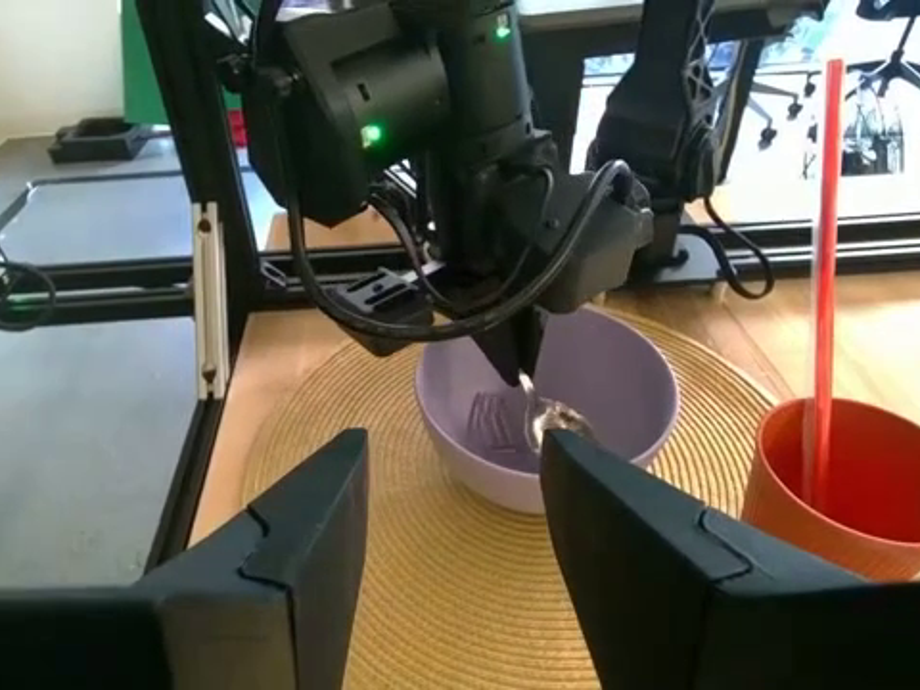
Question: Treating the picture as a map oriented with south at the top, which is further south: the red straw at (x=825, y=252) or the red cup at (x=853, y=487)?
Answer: the red straw

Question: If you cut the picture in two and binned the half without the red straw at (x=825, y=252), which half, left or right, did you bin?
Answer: left

